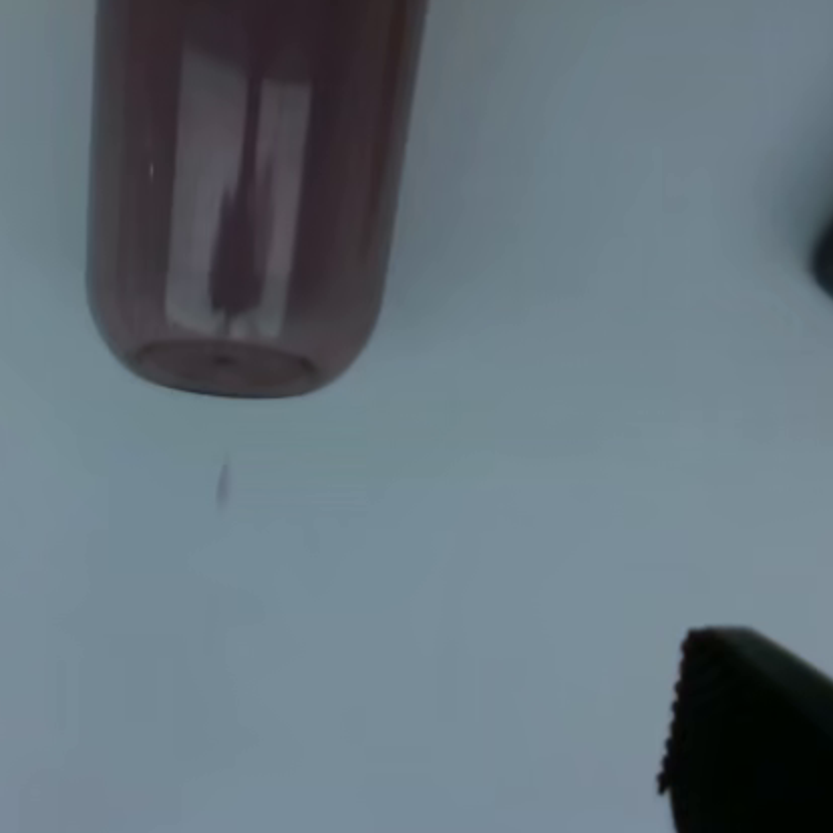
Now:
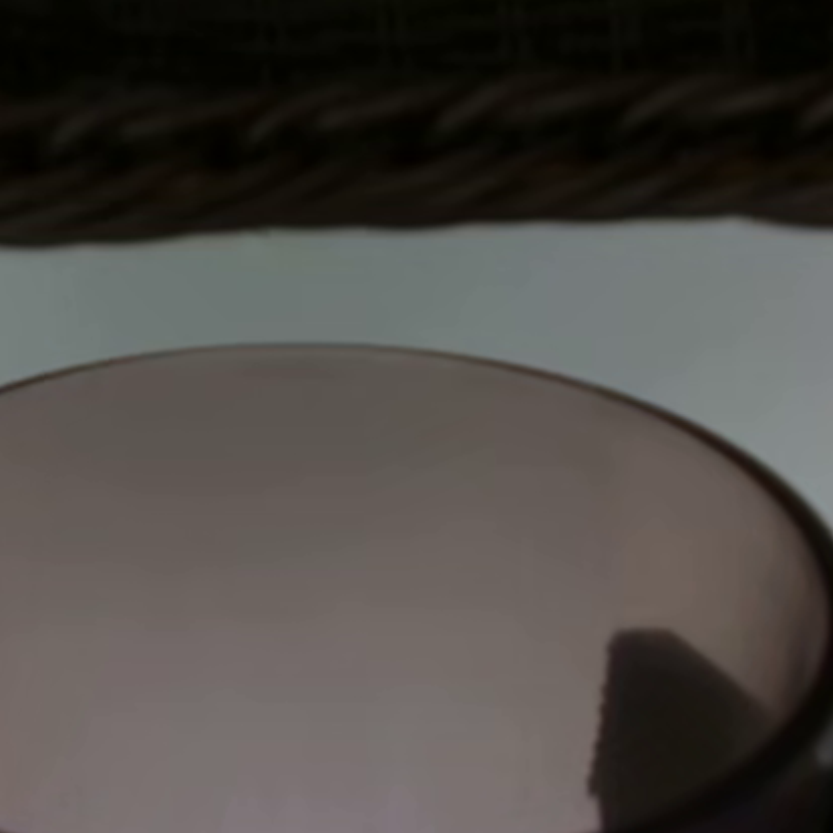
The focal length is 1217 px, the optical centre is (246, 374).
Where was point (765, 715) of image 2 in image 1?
on the gripper
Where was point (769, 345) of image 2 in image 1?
out of view
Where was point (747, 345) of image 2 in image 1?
out of view
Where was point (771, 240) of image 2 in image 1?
out of view
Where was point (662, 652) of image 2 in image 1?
on the gripper
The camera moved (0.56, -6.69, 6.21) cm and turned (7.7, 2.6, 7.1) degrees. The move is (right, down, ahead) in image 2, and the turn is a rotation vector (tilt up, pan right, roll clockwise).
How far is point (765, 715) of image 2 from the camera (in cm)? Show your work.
Same point in image 1: it moves with the camera, so can't triangulate
Depth ≈ 9.8 cm
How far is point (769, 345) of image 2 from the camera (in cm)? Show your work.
Same point in image 1: out of view, so can't triangulate
Depth ≈ 23.5 cm
